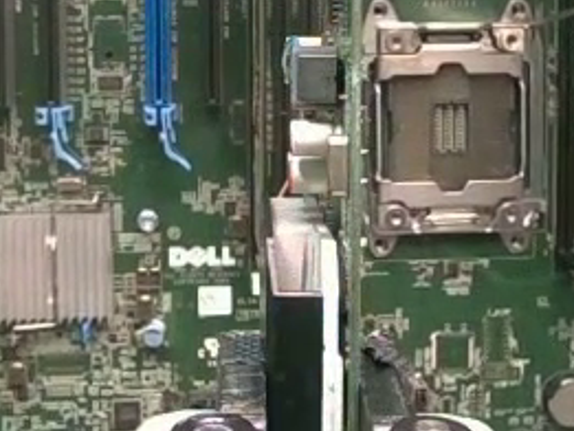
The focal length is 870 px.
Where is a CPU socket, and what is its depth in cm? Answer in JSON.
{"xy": [456, 84], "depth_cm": 34.5}
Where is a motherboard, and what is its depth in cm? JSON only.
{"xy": [95, 18], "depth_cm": 33.7}
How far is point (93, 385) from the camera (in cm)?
34.4
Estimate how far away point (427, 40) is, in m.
0.343
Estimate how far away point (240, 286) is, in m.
0.346
